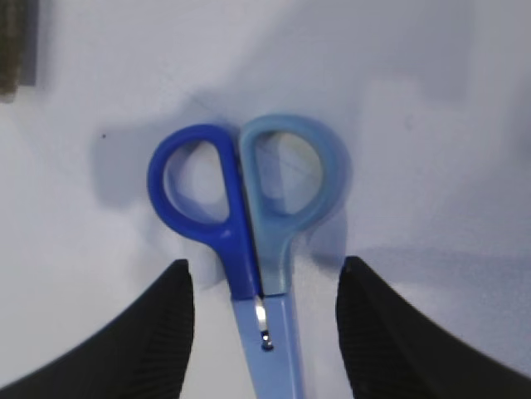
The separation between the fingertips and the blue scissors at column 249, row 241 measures 0.009 m.
